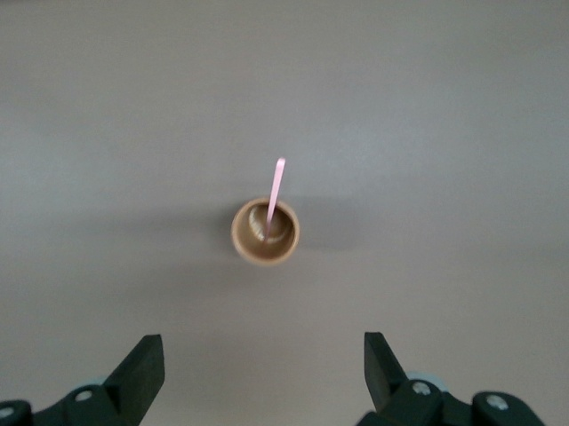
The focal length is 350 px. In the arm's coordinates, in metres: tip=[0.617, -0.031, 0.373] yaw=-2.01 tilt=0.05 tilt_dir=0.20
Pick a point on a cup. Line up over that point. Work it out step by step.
Cup: at (271, 250)
Going straight down, the gripper lands at: (284, 241)
Error right in the picture ~ -0.017 m
Error up in the picture ~ -0.013 m
Picture right, in the arm's axes = (cos(yaw), sin(yaw)) = (cos(-2.01), sin(-2.01)) = (-0.425, -0.905)
Picture up, in the arm's axes = (-sin(yaw), cos(yaw)) = (0.905, -0.425)
Move = error right * picture right + error up * picture up = -0.017 * (-0.425, -0.905) + (-0.013) * (0.905, -0.425) = (-0.005, 0.021) m
Goal = tip + move = (0.617, -0.031) + (-0.005, 0.021) = (0.612, -0.010) m
Length of the move = sqrt((-0.005)**2 + 0.021**2) = 0.022 m
Lined up before moving (within 0.02 m)? 0.022 >= 0.02, so no
